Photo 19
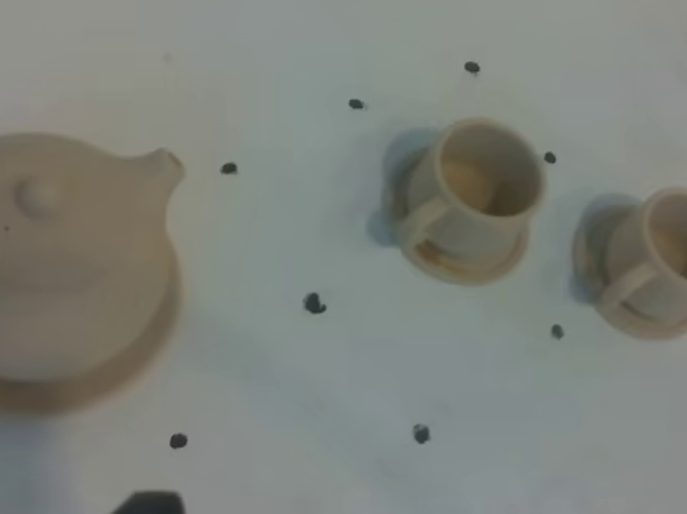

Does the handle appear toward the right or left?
Right
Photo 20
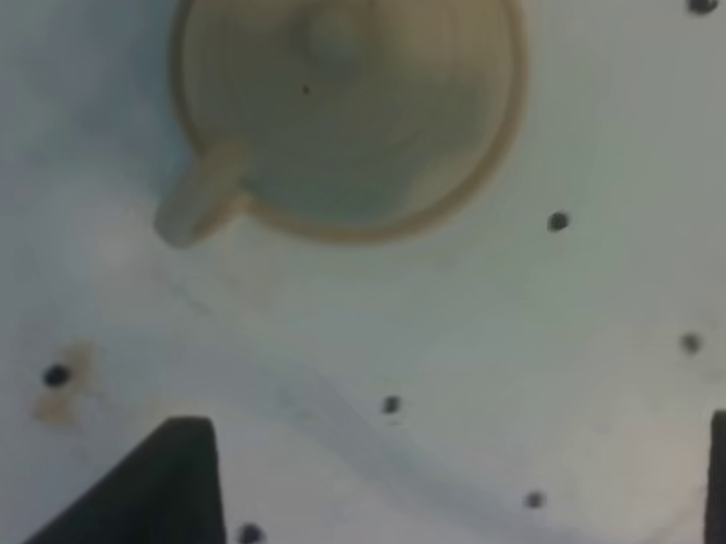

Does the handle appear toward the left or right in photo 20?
Left
